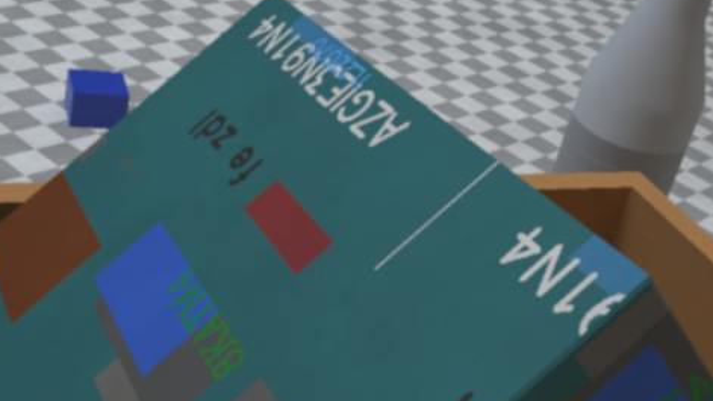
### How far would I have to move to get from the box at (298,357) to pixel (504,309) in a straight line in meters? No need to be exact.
0.05

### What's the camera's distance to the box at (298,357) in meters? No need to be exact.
0.26

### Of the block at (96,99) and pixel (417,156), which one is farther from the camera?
block at (96,99)

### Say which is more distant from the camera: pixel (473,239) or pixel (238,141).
pixel (238,141)

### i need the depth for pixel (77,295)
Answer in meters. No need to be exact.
0.33

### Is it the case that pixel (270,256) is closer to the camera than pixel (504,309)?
no

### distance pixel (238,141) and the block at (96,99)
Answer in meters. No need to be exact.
0.40

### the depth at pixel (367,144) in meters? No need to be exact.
0.31

